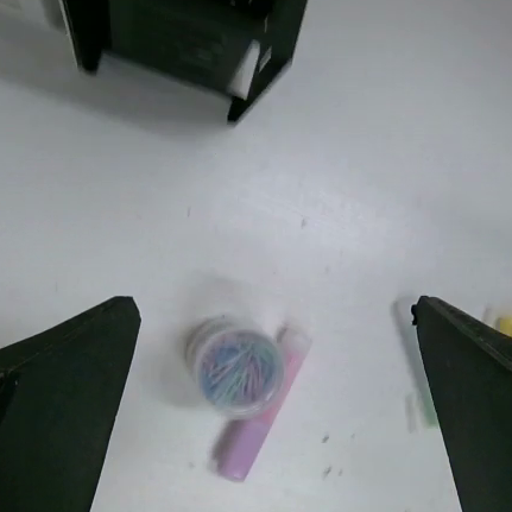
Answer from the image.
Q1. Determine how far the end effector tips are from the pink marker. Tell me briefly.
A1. About 8.7in straight-line.

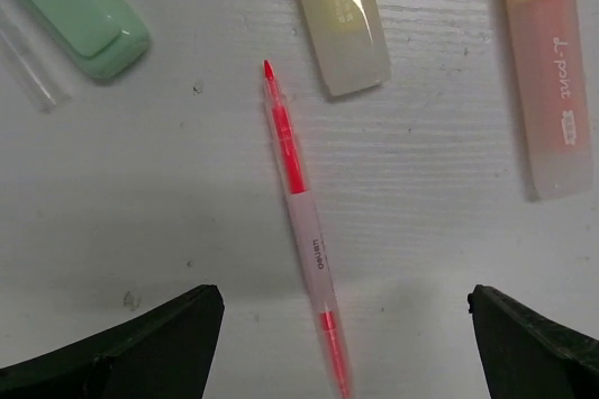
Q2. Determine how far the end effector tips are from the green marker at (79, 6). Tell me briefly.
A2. About 4.6in straight-line.

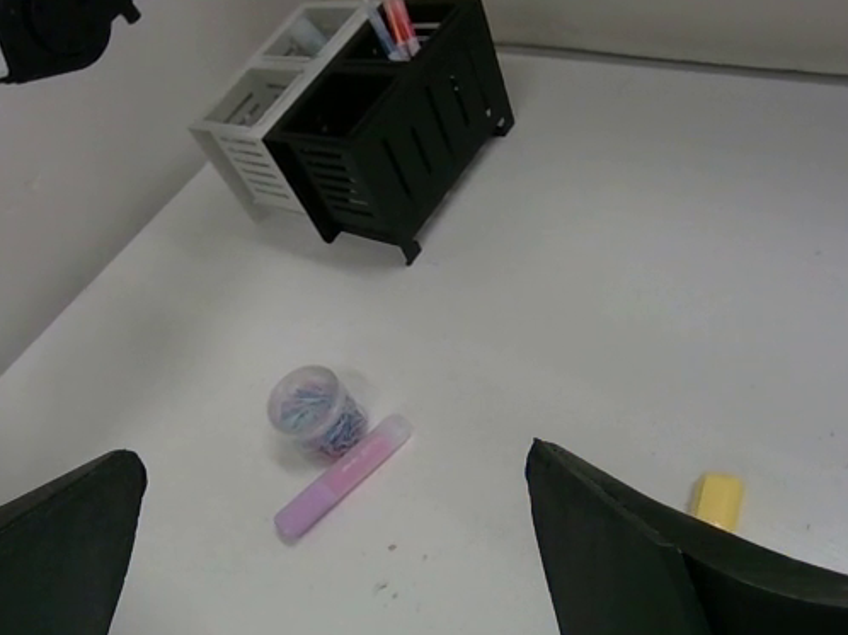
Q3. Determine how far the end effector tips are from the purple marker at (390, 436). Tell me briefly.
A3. About 13.6in straight-line.

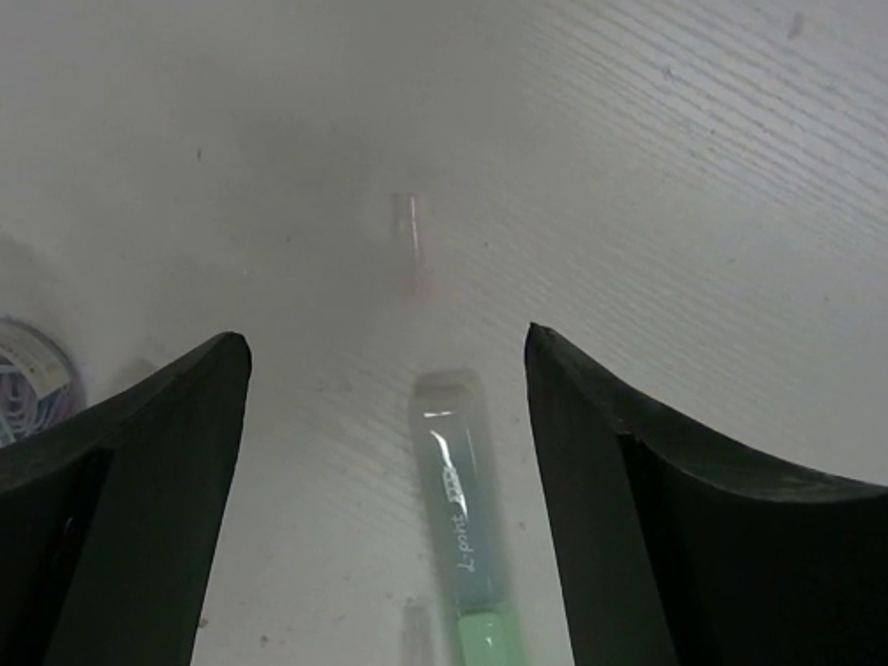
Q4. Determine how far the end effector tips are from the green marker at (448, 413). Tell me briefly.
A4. About 3.5in straight-line.

